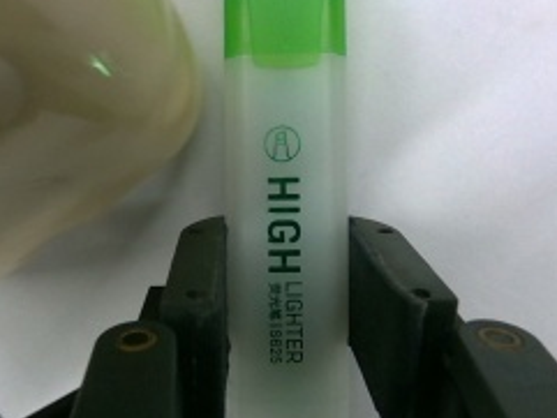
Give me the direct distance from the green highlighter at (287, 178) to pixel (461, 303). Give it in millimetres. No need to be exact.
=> Best guess: 59 mm.
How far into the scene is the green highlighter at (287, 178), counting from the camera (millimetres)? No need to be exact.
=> Its depth is about 91 mm.
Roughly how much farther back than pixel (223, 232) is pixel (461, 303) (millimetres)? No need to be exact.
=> It's 27 mm farther away.
